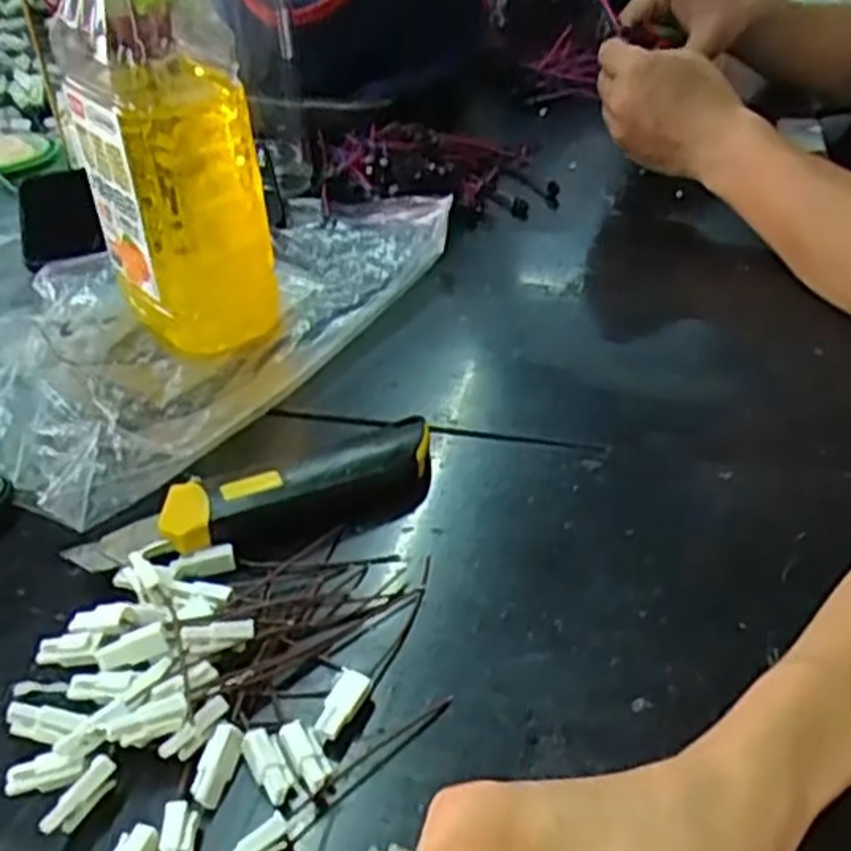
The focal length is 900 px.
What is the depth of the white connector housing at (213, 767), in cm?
30.4
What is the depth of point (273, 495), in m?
0.38
